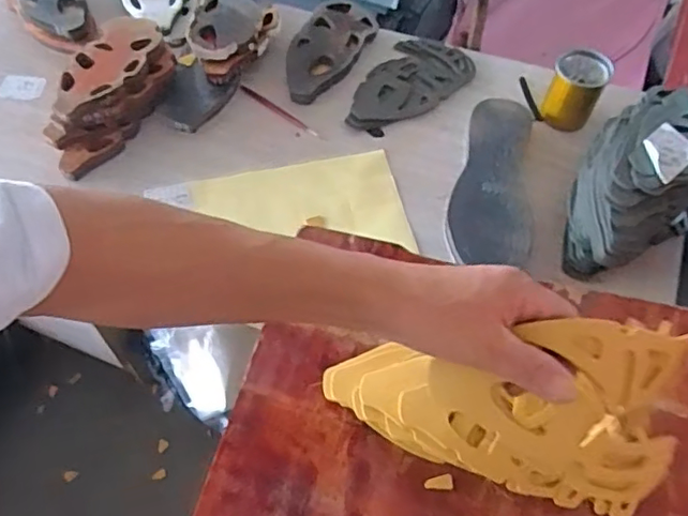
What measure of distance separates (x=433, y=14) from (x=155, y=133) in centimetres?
108.4

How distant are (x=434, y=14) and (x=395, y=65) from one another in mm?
828

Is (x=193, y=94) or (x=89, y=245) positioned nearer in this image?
(x=89, y=245)

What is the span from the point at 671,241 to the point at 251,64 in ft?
2.157

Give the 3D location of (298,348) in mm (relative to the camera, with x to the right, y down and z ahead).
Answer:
(-47, 90, 609)

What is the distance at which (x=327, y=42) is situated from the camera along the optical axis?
1020 mm

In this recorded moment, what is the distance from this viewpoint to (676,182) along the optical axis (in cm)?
70.2

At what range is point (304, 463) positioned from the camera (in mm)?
551

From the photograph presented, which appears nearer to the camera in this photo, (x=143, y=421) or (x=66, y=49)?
(x=66, y=49)

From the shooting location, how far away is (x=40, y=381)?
1.456m

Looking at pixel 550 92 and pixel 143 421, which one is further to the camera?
pixel 143 421

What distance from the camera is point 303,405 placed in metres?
0.576

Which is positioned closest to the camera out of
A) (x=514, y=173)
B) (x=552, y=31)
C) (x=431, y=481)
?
(x=431, y=481)

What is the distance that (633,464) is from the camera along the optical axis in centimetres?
40.5

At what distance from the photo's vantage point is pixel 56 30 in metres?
1.013

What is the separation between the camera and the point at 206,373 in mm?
1154

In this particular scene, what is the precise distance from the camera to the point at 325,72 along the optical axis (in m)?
0.991

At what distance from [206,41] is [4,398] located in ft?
3.357

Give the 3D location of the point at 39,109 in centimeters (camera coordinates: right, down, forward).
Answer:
(-49.7, -24.0, 97.1)

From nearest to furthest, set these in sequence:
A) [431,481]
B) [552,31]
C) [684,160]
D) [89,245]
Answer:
[89,245] → [431,481] → [684,160] → [552,31]

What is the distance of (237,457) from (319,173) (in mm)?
469

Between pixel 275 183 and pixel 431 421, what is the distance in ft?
1.560

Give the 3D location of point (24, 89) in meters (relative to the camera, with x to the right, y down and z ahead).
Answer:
(-0.536, -0.281, 0.997)
